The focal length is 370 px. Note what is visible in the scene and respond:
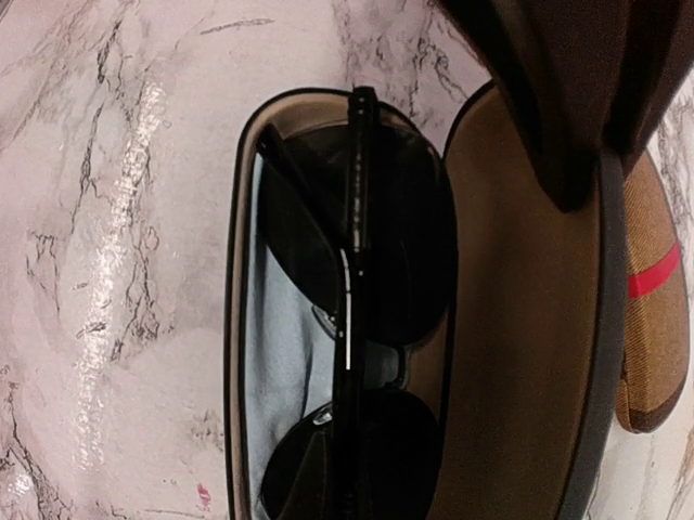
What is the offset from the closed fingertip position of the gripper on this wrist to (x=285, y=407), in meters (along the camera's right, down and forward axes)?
(-0.017, -0.006, 0.013)

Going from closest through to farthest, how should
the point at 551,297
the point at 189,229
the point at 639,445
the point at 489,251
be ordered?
the point at 551,297 < the point at 489,251 < the point at 189,229 < the point at 639,445

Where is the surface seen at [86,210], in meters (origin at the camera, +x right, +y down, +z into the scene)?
(-0.086, -0.016, 0.108)

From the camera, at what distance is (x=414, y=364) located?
10.1cm

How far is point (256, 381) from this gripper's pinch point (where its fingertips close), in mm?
33

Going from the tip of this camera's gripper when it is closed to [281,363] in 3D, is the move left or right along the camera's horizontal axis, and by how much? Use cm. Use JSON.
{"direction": "left", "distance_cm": 1.8}

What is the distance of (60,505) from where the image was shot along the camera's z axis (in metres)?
0.094

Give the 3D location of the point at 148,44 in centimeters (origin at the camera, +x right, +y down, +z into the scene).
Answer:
(-7.3, -8.2, 11.5)

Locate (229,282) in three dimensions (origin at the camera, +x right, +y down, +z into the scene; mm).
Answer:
(-34, 8, 115)

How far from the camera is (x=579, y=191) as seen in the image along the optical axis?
6.3cm

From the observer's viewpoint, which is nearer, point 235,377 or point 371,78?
point 235,377

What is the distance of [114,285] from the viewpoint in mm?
109

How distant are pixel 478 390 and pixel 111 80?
0.523 ft

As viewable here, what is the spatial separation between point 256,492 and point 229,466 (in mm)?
13

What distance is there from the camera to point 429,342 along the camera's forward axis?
10.1cm

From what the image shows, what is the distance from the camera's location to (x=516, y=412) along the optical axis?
0.249ft

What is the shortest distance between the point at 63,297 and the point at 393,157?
116 mm

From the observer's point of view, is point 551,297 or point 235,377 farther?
point 235,377

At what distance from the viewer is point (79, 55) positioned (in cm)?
10.9

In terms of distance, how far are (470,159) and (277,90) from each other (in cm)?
7.2

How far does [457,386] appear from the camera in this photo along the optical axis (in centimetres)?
9.4

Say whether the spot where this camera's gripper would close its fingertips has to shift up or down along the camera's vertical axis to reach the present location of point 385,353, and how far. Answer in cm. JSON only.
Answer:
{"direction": "up", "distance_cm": 2.6}

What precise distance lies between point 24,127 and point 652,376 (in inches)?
11.01

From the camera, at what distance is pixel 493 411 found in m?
0.083

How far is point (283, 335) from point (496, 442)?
0.066 meters

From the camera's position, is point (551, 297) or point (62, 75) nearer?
point (551, 297)

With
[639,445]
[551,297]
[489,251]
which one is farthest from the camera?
[639,445]
